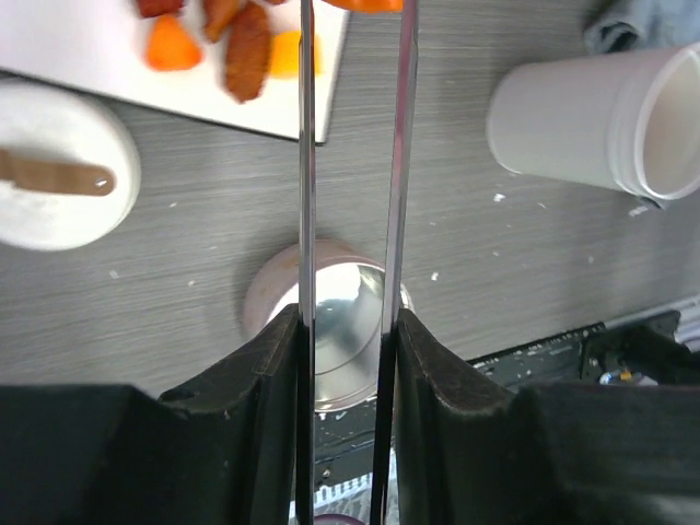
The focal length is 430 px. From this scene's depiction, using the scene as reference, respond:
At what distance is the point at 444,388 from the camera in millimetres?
78

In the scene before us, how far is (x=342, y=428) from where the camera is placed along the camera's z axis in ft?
1.513

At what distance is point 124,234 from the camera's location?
0.318 metres

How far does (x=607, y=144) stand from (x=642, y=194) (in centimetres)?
4.7

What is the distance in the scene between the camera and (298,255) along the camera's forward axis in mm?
352

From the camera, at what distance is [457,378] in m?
0.084

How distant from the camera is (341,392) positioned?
0.383 m

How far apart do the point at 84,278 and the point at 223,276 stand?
10.1cm

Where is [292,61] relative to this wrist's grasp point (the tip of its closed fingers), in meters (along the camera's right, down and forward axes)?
(-0.039, -0.159, 0.150)

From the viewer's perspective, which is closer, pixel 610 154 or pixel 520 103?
pixel 610 154

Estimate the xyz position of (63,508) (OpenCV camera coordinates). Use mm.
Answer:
(-20, 17, 30)

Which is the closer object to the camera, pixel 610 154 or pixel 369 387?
pixel 610 154

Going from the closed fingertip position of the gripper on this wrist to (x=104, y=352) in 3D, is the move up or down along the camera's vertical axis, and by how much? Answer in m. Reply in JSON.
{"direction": "down", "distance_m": 0.053}

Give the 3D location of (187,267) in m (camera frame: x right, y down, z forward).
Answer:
(-0.131, 0.002, 0.344)

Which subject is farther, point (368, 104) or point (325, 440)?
point (325, 440)

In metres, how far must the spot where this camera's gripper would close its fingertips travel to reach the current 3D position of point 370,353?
0.254

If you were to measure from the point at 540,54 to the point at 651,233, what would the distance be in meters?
0.316

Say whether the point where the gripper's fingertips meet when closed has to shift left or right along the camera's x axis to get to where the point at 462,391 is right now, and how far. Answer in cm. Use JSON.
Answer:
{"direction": "right", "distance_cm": 2.2}

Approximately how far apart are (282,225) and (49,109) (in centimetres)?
17.6

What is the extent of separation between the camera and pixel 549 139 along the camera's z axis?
35.3 cm

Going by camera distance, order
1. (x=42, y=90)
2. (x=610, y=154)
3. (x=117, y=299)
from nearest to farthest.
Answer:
1. (x=42, y=90)
2. (x=610, y=154)
3. (x=117, y=299)

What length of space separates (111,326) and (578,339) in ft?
1.825

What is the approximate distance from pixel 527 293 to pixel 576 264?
8.0 cm

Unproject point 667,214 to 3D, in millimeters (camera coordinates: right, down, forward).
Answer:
(429, -67, 574)

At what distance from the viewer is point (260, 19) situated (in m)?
0.290

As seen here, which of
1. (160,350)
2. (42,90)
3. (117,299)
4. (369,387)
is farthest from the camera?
(369,387)

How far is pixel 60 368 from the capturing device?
0.329 metres
